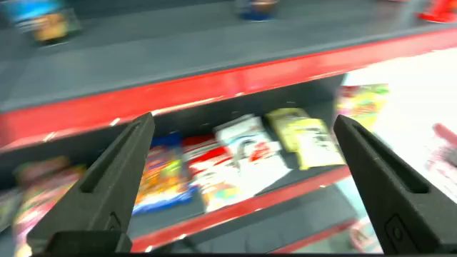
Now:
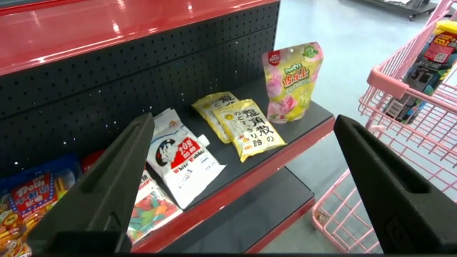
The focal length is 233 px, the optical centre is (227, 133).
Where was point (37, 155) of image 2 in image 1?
[156, 131]
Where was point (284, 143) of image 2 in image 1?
[343, 162]
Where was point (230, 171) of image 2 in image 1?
[294, 175]
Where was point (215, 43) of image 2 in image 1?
hidden
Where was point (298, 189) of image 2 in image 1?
[343, 206]
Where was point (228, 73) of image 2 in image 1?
[302, 93]
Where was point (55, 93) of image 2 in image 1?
hidden
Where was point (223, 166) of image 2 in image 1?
[290, 170]
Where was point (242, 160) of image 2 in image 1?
[303, 169]
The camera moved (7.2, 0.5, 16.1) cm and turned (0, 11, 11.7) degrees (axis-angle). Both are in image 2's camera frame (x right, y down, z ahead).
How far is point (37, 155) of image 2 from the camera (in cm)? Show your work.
Match in image 1: (156, 131)
Lens distortion: small
Corrected for the turn = (156, 131) rotated by (0, -11, -11.7) degrees = (105, 151)
Disparity in x = 105 - 37 = 68 px
Pixels from centre = 105 - 227 = -122 px
Depth = (focal length * move right - pixels from centre * move ahead) / disparity = (233 * 7.2 - (-122) * 16.1) / 68 = (1677.6 - (-1964.2)) / 68 = 3641.8 / 68 = 53.6 cm
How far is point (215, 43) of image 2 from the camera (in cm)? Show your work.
Match in image 1: hidden, so can't triangulate
Depth by eye ≈ 64.5 cm
